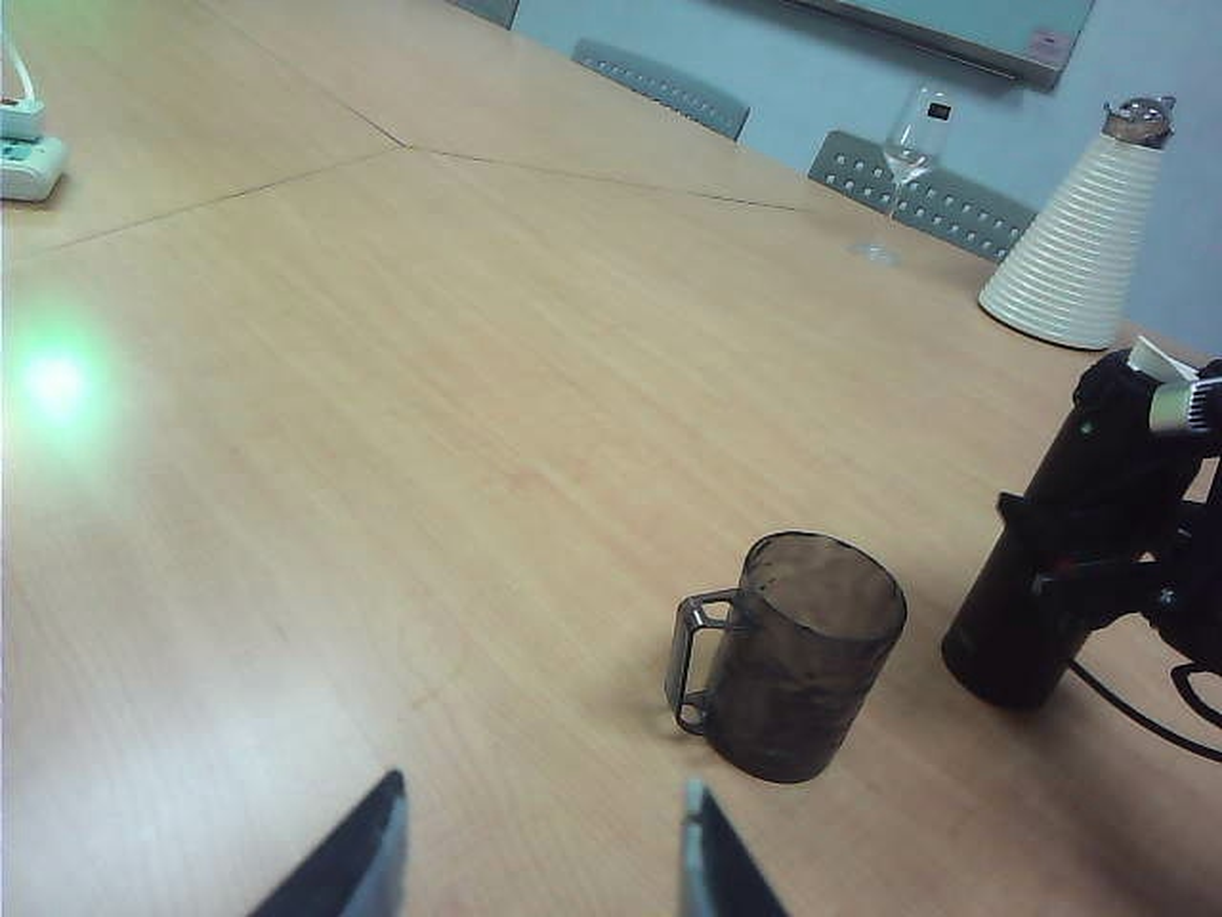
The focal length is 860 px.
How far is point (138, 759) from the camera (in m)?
0.36
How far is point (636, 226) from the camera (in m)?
1.08
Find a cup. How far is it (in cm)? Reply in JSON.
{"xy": [800, 656], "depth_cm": 37.3}
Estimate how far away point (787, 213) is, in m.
1.27
